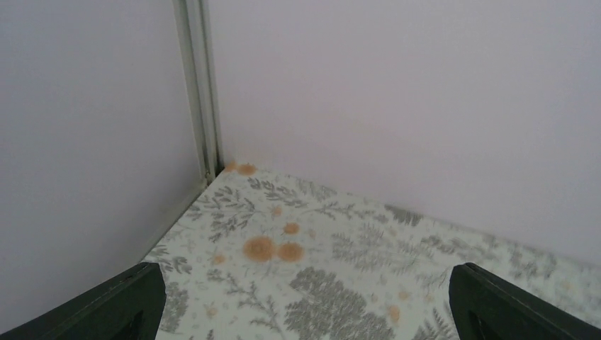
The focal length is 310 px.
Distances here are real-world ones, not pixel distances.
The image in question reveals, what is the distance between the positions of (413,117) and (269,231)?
24.0 centimetres

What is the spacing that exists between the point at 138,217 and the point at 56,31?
0.756ft

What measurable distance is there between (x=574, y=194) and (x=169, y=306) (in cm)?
49.1

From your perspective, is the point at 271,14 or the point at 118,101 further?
the point at 271,14

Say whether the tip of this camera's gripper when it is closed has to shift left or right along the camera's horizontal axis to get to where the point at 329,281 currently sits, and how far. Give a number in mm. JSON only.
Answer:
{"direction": "right", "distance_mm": 32}

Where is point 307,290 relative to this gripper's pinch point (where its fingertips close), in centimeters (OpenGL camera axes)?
(0.4, -10.8, -26.4)

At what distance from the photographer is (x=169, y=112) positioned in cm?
40.3

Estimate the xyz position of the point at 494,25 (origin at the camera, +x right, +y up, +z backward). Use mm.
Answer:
(186, 139, -294)

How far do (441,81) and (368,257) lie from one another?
23.3 centimetres

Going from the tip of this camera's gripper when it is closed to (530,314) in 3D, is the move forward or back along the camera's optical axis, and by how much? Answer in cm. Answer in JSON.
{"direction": "back", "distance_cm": 3.4}

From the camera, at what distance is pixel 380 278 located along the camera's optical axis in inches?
14.89

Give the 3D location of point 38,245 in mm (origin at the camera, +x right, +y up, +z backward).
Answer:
(-242, -70, -279)

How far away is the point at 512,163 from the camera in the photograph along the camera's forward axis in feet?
1.218

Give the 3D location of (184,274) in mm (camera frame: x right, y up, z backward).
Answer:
(-139, -125, -361)

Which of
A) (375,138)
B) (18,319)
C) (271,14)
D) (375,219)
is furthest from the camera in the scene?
(375,219)

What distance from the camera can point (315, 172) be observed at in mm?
490

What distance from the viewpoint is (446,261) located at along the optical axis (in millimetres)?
406

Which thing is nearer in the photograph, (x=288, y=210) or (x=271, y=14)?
(x=271, y=14)

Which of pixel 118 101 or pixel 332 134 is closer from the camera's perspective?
pixel 118 101

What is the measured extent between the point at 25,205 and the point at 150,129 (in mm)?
153

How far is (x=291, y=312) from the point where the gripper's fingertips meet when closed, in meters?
0.273

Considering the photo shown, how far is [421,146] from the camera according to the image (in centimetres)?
40.0

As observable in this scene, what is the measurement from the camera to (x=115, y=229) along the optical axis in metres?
0.365

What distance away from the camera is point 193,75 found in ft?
1.386

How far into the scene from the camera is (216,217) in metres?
0.431

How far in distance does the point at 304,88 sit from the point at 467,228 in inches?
12.41

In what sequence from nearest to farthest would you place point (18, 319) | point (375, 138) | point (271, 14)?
point (18, 319) < point (271, 14) < point (375, 138)
